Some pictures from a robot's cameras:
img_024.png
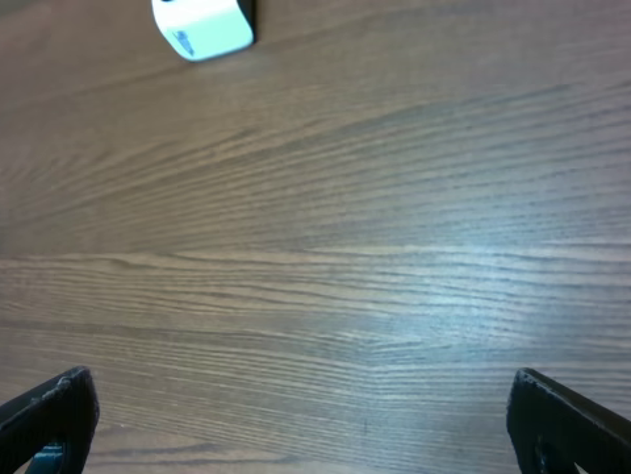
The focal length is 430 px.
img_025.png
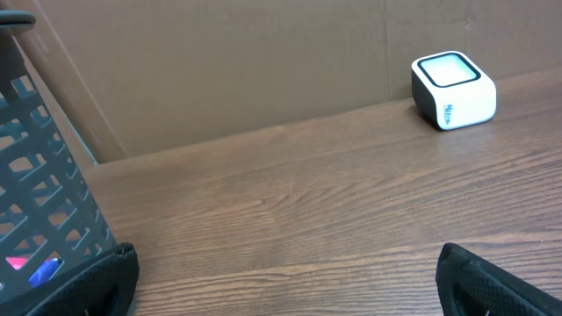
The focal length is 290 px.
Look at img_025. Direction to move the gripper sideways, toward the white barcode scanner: right.
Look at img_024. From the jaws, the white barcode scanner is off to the left as seen in the photo.
